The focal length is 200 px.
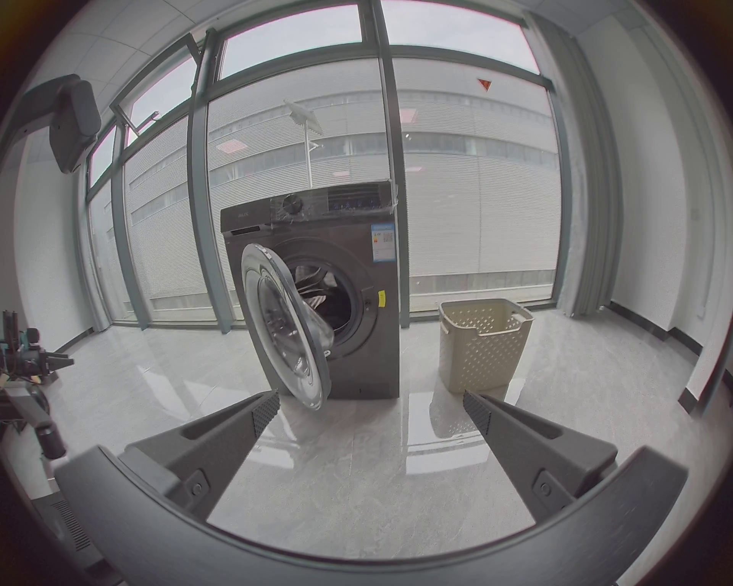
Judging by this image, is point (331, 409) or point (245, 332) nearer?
point (331, 409)

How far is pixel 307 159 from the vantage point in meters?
1.12

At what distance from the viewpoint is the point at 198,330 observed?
150.6 centimetres

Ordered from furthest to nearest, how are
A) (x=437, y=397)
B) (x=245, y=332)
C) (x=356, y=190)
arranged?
(x=245, y=332) > (x=437, y=397) > (x=356, y=190)

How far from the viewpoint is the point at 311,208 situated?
536 millimetres

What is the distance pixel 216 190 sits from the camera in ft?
3.94

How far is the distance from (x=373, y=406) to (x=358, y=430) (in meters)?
0.13

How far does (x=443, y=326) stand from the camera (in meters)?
0.77

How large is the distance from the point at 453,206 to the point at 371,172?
588 mm

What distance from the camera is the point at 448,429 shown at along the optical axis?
0.61 meters

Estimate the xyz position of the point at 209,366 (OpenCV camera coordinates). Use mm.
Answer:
(-1030, 481, 1023)

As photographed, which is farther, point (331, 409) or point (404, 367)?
point (404, 367)

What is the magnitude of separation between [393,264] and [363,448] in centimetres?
64.1

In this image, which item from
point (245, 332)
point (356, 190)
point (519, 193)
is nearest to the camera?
point (356, 190)

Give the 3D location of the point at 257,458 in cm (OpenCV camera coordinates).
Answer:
(-40.0, 60.1, 52.0)

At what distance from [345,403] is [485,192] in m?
1.52

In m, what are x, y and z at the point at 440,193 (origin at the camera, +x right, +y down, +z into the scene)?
(0.471, -0.641, 1.153)

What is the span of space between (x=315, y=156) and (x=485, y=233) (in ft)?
4.24

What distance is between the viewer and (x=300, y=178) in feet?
3.90

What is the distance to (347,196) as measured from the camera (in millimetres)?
525

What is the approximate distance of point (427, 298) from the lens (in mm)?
1429

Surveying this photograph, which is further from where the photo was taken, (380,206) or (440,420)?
(440,420)

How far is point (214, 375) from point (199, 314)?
40.12 inches
